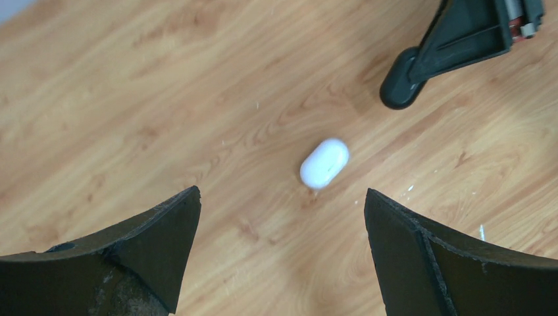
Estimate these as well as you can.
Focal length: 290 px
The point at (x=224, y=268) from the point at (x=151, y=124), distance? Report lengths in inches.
8.2
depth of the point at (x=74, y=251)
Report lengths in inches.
2.7
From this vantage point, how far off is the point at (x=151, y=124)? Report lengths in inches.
14.5
